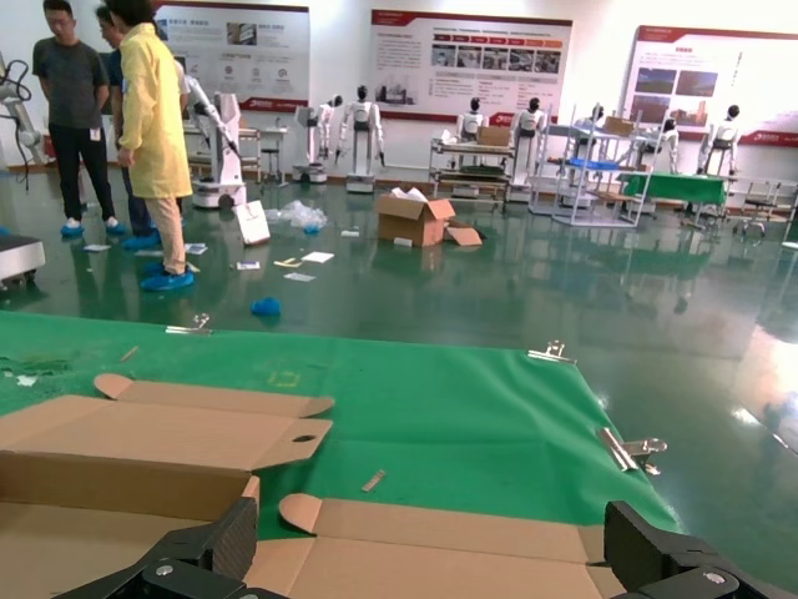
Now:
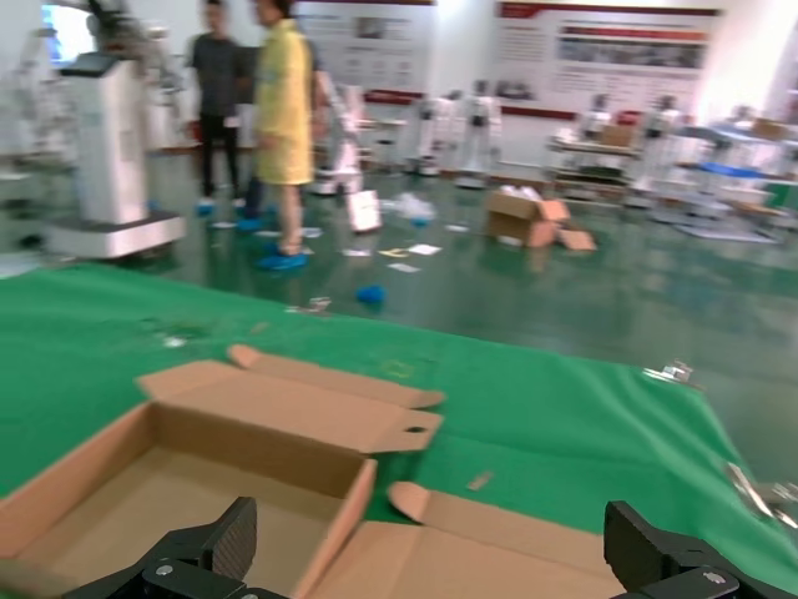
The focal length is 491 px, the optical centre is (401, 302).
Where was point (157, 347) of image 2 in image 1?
[5, 388]
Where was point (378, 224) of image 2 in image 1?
[268, 234]
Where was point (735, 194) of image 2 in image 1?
[599, 185]
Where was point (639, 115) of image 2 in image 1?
[511, 116]
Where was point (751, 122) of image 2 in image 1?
[607, 121]
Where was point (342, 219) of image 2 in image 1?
[231, 232]
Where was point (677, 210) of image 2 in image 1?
[552, 202]
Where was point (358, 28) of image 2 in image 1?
[230, 34]
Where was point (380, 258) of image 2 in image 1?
[274, 270]
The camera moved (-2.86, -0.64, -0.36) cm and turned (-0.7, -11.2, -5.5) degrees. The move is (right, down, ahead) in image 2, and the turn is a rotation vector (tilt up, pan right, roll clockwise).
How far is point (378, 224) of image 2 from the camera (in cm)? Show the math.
In image 1: (268, 234)
Lens distortion: small
Without the rotation = (268, 234) rotated by (0.7, 11.2, 5.5) degrees = (374, 223)
Parallax in x = 374 − 378 = -4 px, too small to triangulate
Depth by eye ≈ 436.4 cm
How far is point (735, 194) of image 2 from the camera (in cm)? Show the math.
In image 1: (599, 185)
Lens distortion: small
Without the rotation = (599, 185) rotated by (0.7, 11.2, 5.5) degrees = (735, 192)
Parallax in y = 192 − 194 = -2 px, too small to triangulate
Depth by eye ≈ 500.5 cm
